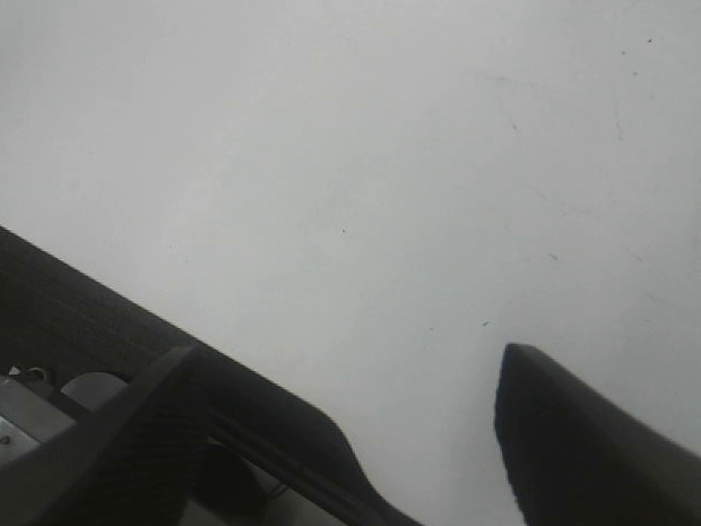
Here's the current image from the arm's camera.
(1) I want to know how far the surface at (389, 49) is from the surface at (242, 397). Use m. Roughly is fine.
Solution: Approximately 0.24 meters
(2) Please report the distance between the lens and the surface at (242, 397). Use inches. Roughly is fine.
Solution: Approximately 14 inches
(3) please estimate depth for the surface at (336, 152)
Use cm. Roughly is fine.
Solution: Approximately 36 centimeters
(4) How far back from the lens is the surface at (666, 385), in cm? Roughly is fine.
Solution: Approximately 31 centimeters
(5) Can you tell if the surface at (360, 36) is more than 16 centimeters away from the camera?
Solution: Yes
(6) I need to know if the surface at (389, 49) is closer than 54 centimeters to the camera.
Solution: Yes
